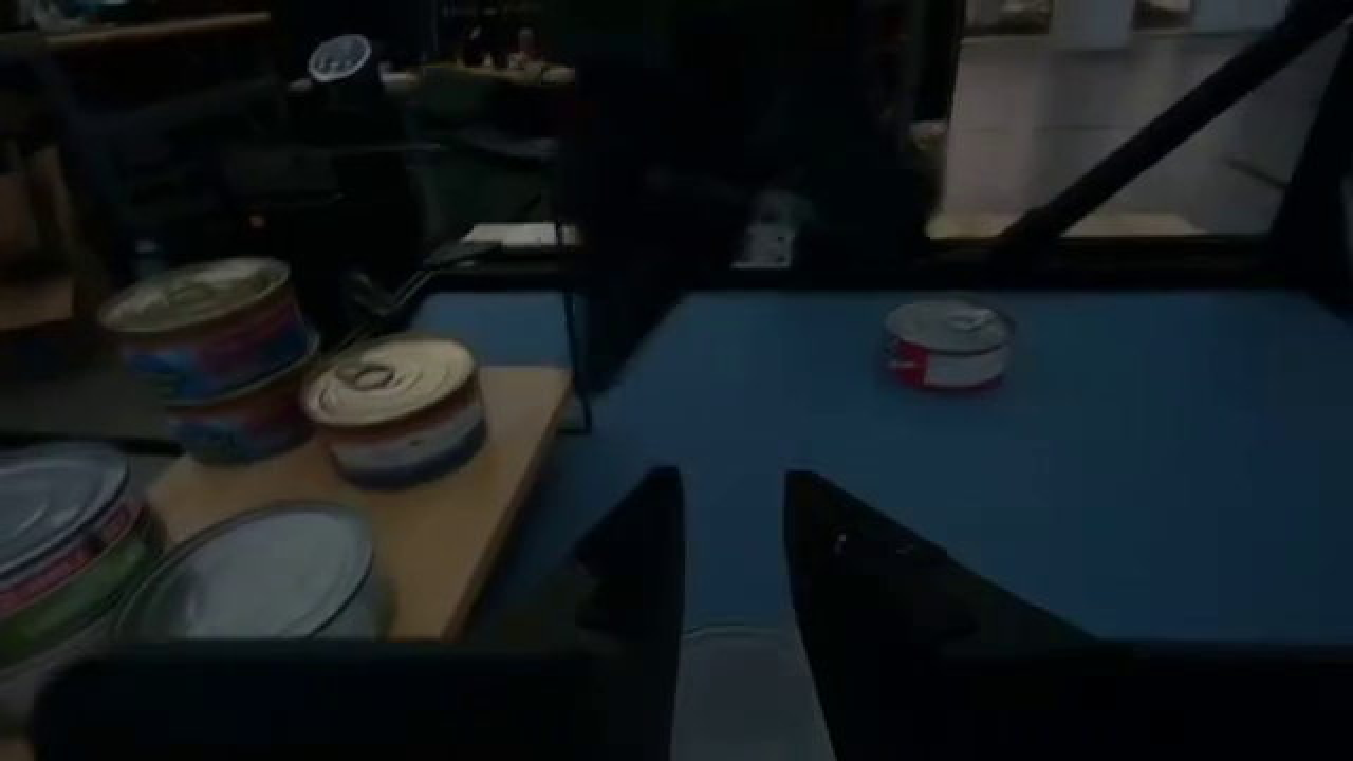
Prompt: What does the can at x=392, y=402 measure across? Use meters.
Response: 0.071 metres.

Prompt: I need to know which is nearer the camera, the silver-lidded tuna tin at x=275, y=578 or the can at x=392, y=402.
Response: The silver-lidded tuna tin.

